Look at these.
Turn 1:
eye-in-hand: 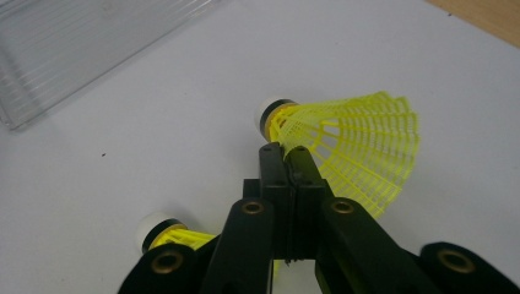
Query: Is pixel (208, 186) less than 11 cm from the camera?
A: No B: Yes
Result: A
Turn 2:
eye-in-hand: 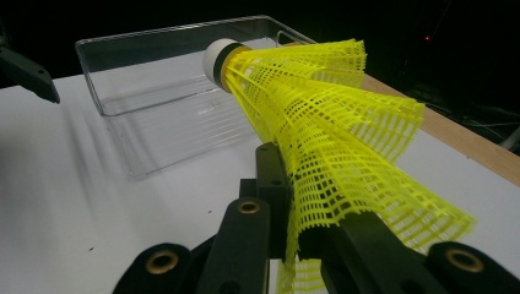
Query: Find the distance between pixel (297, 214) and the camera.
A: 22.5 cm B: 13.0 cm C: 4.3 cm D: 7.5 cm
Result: D
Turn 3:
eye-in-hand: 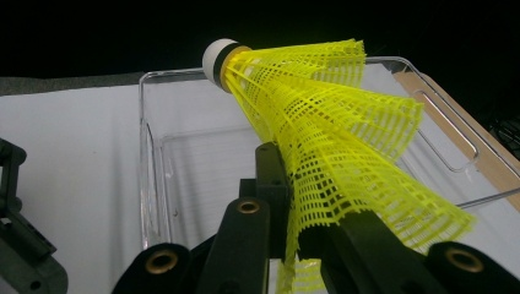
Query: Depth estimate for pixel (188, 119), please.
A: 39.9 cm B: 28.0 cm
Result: B
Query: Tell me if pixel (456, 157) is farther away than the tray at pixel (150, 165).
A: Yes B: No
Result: A
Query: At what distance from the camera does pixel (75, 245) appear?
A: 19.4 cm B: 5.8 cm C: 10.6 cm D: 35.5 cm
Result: A
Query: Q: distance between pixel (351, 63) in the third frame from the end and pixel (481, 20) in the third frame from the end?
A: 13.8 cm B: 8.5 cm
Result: A
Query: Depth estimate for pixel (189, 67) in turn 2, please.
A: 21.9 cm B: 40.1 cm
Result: B
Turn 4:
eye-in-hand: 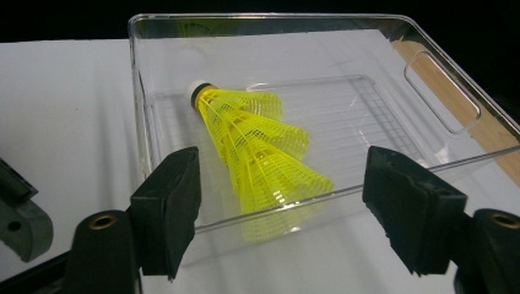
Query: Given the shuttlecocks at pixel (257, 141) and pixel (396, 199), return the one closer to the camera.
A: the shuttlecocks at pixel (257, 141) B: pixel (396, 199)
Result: B
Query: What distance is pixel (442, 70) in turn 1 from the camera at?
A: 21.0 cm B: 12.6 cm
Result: A
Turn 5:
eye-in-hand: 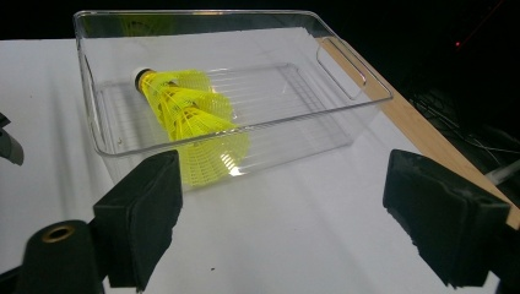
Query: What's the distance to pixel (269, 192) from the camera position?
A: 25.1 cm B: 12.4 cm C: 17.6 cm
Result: A
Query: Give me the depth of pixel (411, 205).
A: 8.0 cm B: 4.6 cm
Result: A
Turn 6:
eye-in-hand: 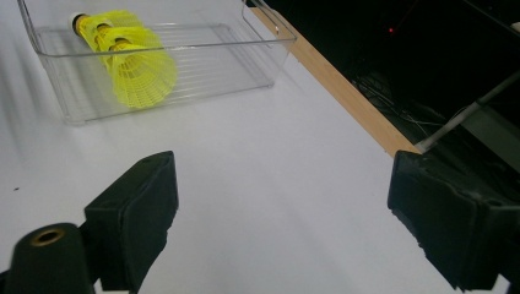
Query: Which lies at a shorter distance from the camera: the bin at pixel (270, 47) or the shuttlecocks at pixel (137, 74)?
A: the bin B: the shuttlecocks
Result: B
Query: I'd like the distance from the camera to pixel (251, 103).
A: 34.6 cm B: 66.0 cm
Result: A
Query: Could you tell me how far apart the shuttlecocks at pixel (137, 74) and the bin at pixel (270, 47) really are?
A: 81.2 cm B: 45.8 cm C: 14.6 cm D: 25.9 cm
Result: C
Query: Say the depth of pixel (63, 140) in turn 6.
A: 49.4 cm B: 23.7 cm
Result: B
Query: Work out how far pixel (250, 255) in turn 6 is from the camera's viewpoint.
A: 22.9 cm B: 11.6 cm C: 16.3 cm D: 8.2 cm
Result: A
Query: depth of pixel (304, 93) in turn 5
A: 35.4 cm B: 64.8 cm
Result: A
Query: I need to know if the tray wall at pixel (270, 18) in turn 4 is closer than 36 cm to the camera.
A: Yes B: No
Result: A
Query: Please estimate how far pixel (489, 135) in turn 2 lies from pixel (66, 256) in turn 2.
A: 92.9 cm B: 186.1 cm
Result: B
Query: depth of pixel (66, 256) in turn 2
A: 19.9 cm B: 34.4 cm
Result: A
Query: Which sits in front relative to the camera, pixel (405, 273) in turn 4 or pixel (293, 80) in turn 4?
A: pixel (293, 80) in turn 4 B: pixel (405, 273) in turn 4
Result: B
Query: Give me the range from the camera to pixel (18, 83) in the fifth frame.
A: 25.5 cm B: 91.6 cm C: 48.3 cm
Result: A
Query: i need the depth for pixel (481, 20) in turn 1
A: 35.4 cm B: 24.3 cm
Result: B
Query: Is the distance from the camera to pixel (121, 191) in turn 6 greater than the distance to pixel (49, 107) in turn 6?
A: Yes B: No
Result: B
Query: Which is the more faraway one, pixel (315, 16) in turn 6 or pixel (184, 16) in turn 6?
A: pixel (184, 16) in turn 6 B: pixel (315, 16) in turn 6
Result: B
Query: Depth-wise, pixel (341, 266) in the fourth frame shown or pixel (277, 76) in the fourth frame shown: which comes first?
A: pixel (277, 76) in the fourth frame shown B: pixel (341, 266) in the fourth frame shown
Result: B
